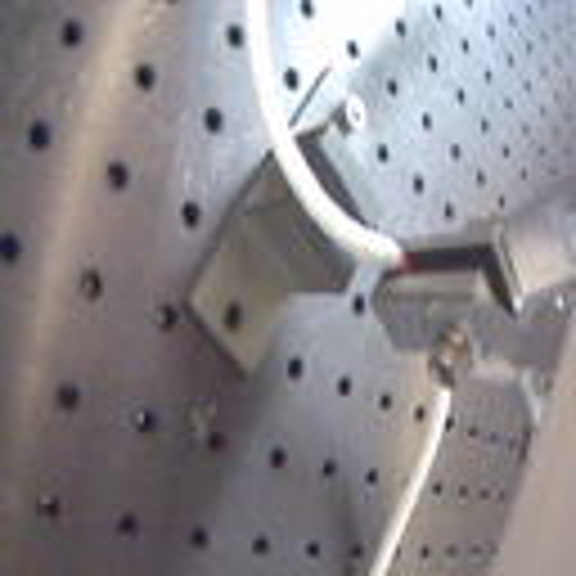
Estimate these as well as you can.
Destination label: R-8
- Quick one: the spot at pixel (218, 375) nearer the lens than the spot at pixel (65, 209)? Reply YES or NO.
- NO
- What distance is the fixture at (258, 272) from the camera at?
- Roughly 15.5 centimetres.
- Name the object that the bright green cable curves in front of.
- The cable is white; it passes a metal bracket.
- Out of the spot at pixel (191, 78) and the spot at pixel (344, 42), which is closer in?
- Closer: the spot at pixel (191, 78)
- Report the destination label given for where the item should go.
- The destination label is R-8.
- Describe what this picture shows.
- A close, slightly blurry view shows a perforated metal surface with an angled metal bracket on it, beside a grey device with pale cables attached.
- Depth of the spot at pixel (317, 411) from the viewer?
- Around 17.4 centimetres.
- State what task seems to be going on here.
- Unclear; possibly working near a metal bracket.
